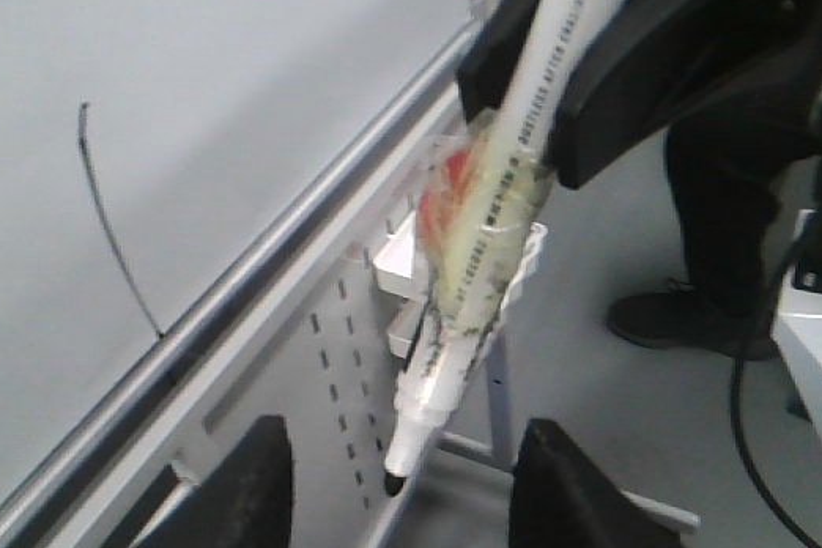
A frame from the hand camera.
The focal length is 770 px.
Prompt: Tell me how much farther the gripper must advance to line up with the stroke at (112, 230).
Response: The stroke at (112, 230) is 26.7 cm ahead.

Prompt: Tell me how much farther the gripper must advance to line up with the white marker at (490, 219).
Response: The white marker at (490, 219) is 5.0 cm ahead.

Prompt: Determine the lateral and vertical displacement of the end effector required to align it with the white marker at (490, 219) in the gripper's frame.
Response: About 1.8 cm to the right and 2.3 cm up.

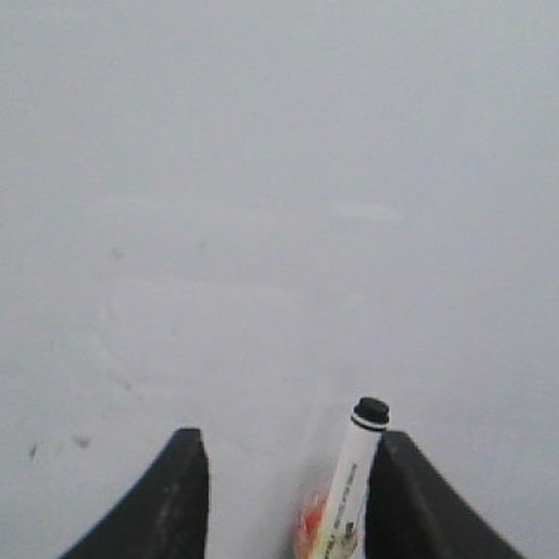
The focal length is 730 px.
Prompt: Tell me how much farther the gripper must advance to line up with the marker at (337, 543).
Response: The marker at (337, 543) is 15.4 cm ahead.

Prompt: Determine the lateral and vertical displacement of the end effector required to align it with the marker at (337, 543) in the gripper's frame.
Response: About 2.1 cm to the right and 14.5 cm down.

